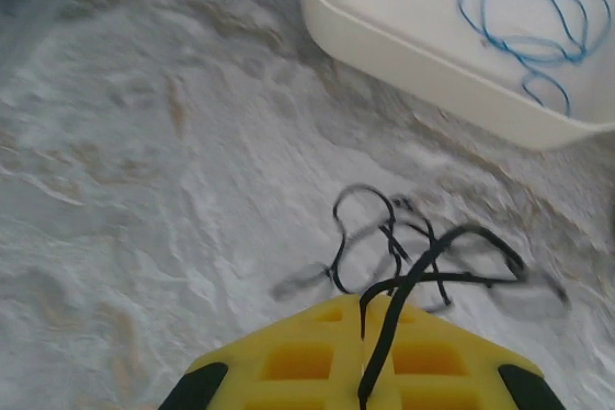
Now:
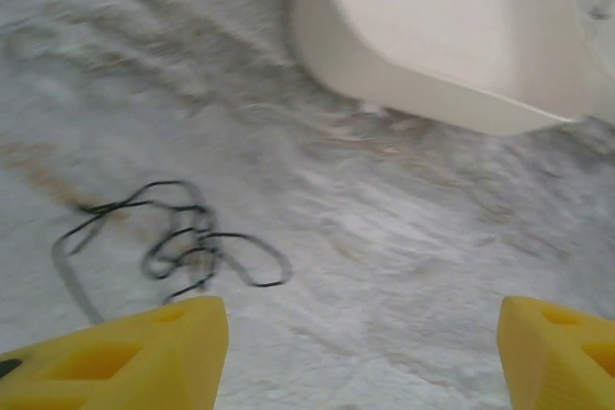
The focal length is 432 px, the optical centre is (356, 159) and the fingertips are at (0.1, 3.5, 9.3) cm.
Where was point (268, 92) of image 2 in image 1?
[584, 272]
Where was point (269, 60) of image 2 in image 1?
[592, 242]
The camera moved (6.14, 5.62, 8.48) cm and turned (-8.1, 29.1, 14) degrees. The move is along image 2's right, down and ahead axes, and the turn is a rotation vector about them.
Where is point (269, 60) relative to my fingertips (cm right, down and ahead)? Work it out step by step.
Match in image 1: (592, 242)
Lens distortion: small
With the camera's turn undone = (592, 242) rotated by (8.1, -29.1, -14) degrees = (357, 146)
Parallax in x = 357 − 269 = 88 px
Pixels from centre = 357 − 356 = 1 px
Depth = (focal length × move right − pixels from centre × move ahead) ÷ parallax = (432 × 6.14 − 1 × 8.48) ÷ 88 = (2652.48 − 8.48) ÷ 88 = 2644 ÷ 88 = 30.0 cm
Right of the camera = (x − centre x) × depth ÷ focal length = (269 − 356) × 30.0 ÷ 432 = -6.0 cm
Down from the camera = (y − centre y) × depth ÷ focal length = (60 − 159) × 30.0 ÷ 432 = -6.9 cm
Offset = (right, down, depth) − fingertips = (-6.0, -6.9, 30.0) − (0.1, 3.5, 9.3) = (-6.1, -10.4, 20.7) cm
Between the fingers? no
